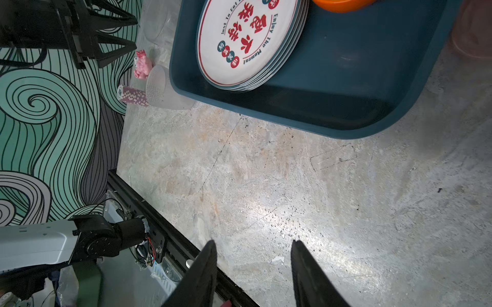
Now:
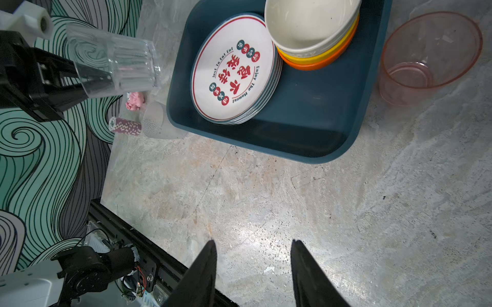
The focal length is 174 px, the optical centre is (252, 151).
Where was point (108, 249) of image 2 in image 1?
[121, 219]
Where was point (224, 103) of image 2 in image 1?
[233, 65]
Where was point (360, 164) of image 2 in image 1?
[408, 143]
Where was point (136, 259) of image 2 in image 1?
[146, 231]
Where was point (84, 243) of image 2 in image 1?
[104, 210]
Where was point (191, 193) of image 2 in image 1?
[198, 169]
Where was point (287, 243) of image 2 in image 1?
[301, 233]
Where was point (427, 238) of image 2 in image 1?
out of view
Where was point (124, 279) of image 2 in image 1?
[137, 247]
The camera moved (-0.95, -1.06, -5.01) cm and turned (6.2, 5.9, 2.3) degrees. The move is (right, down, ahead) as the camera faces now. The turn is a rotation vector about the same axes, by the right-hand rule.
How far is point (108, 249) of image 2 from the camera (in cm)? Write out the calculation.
Match in image 1: (121, 219)
Lens distortion: small, but non-square pixels can throw off triangulation
Depth by eye ≈ 51.8 cm
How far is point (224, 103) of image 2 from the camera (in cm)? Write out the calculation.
Match in image 1: (233, 65)
Lens distortion: small, but non-square pixels can throw off triangulation
Depth by eye ≈ 34.3 cm
